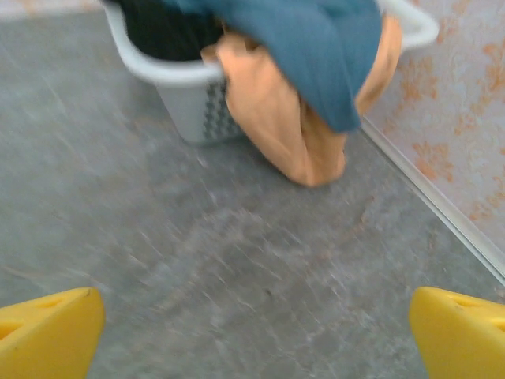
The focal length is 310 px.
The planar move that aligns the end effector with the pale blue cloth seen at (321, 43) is 3.9 centimeters to the right and 7.0 centimeters up.
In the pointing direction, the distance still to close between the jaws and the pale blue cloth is 13.2 centimeters.
